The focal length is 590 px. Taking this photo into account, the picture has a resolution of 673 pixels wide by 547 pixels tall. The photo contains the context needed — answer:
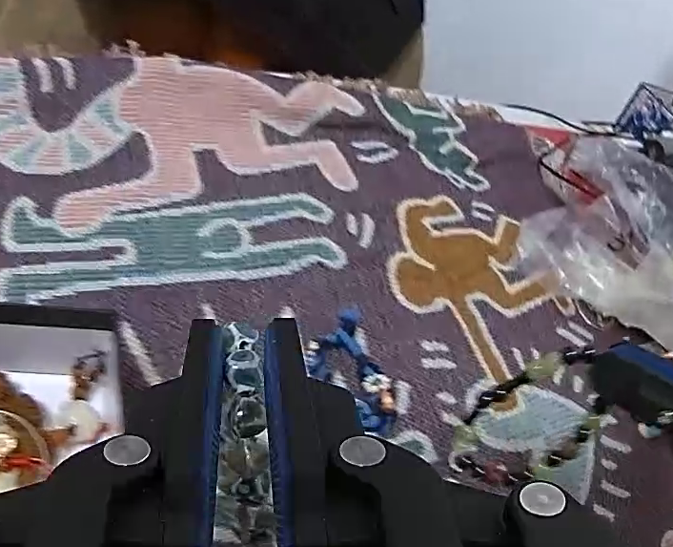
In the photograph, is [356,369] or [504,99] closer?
[356,369]

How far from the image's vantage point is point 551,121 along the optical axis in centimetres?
72.5

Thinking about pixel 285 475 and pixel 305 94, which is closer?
pixel 285 475

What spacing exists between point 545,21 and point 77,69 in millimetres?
965

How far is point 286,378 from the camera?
0.332ft

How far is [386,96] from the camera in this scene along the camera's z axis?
539 mm

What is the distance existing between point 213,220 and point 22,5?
34.7 centimetres

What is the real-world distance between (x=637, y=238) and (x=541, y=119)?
30.0 centimetres

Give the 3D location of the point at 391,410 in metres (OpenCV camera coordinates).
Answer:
(0.033, 0.079, 0.334)

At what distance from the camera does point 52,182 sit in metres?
0.34

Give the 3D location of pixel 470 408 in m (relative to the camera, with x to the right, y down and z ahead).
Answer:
(0.086, 0.086, 0.361)

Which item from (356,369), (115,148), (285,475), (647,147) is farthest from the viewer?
(647,147)

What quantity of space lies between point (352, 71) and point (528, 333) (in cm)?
37.2

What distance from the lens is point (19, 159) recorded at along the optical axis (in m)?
0.34

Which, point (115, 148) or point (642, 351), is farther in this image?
point (115, 148)

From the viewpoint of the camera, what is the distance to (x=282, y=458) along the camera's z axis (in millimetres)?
84

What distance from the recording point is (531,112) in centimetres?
73.4

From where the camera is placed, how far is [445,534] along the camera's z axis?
0.07 m

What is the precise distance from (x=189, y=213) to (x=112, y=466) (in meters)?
0.31

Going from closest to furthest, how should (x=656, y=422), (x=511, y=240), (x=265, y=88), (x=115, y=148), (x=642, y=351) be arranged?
1. (x=656, y=422)
2. (x=642, y=351)
3. (x=115, y=148)
4. (x=265, y=88)
5. (x=511, y=240)

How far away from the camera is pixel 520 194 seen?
1.826ft

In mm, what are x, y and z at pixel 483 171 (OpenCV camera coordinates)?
(145, -95, 553)

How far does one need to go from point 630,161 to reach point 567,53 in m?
0.61
